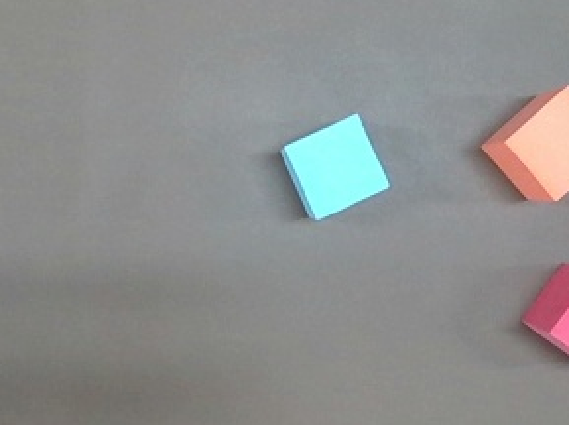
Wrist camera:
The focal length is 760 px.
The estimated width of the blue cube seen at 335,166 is 2.4 inches.
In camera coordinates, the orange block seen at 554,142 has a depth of 21.9 inches.
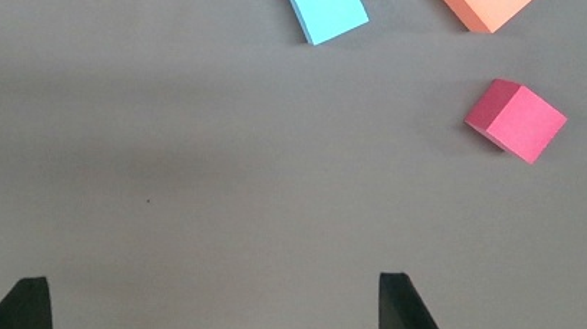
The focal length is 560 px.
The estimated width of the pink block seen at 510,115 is 3.2 inches.
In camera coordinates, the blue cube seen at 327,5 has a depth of 21.6 inches.
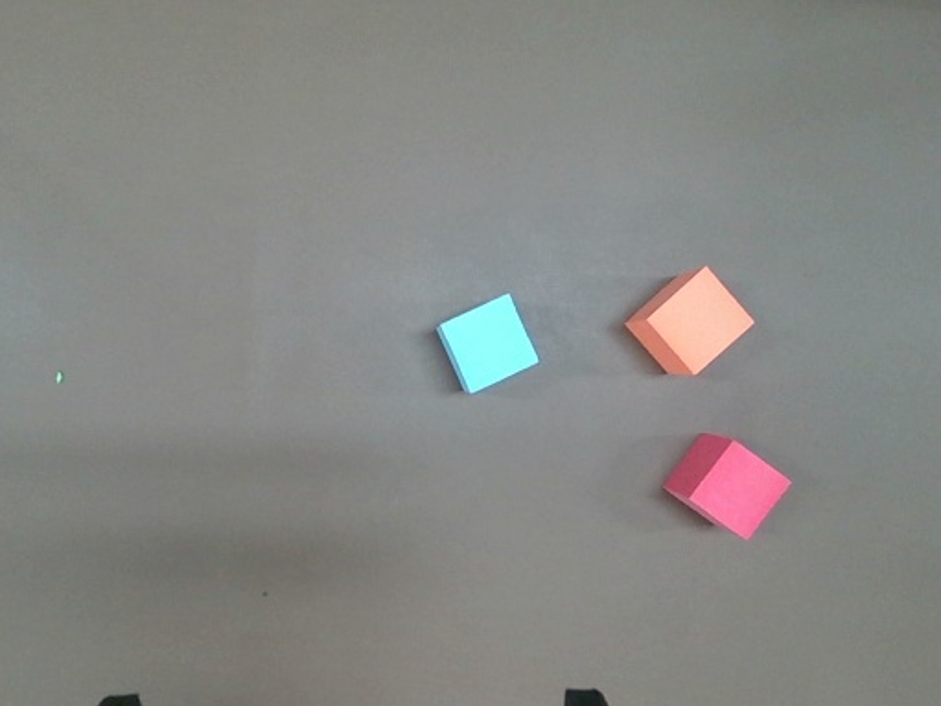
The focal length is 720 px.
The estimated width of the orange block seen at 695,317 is 2.9 inches.
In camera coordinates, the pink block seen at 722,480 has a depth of 22.5 inches.
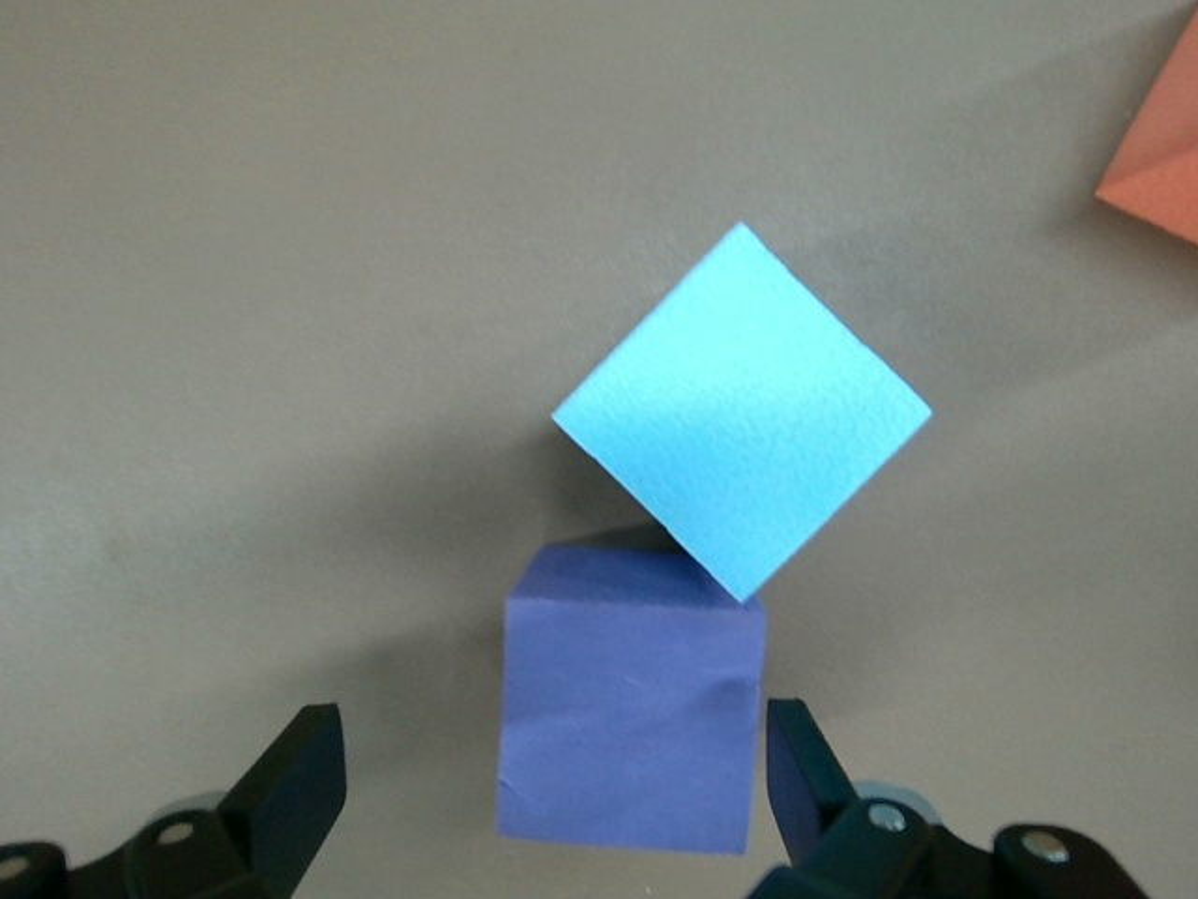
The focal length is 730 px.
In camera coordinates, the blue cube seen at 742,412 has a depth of 6.2 inches.
